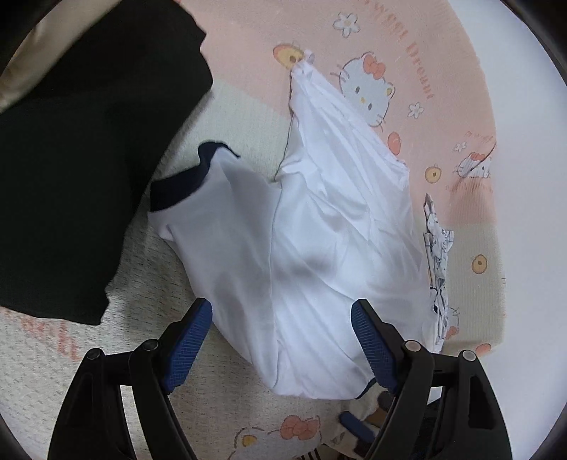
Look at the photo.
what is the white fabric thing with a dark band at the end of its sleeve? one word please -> shirt
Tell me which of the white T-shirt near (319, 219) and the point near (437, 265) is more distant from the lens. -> The point near (437, 265)
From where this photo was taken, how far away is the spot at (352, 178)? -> 0.306 m
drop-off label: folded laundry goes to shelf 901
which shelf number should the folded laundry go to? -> the folded laundry should go to shelf 901.
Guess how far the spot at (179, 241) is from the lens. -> 0.143 m
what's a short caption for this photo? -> gripper over a crumpled white garment
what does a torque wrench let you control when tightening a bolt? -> how much torque is applied
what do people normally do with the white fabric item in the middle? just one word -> wear
